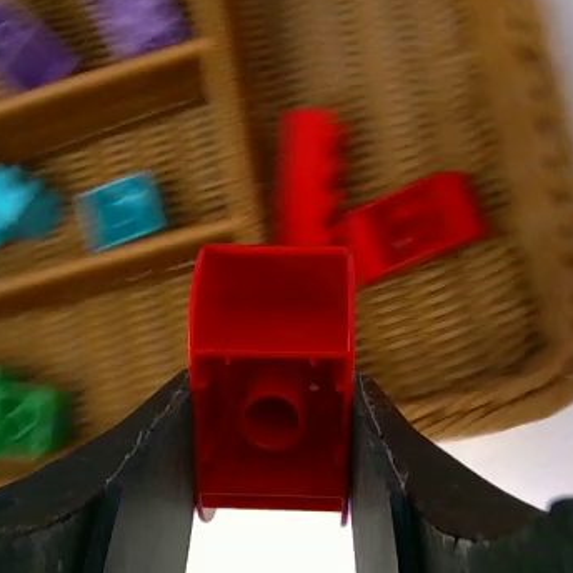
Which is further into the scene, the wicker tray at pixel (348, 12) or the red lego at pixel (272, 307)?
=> The wicker tray
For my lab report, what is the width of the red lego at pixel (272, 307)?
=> 0.032 m
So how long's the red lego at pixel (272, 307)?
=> 0.055 m
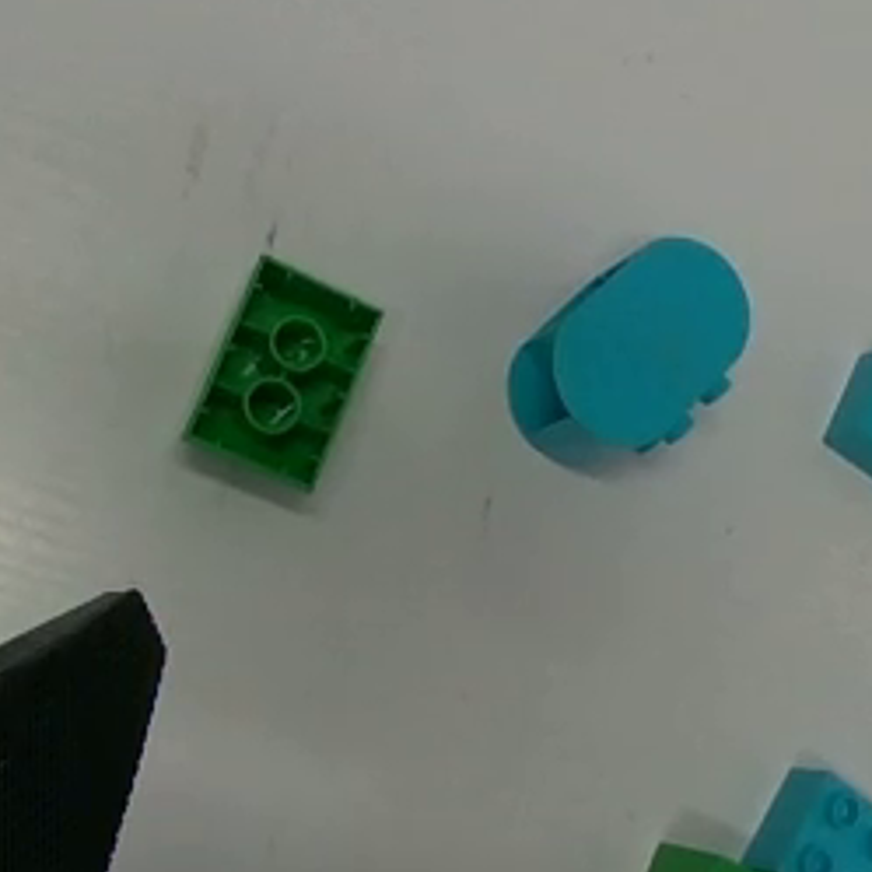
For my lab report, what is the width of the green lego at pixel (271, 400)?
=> 0.030 m
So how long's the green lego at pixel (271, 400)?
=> 0.044 m
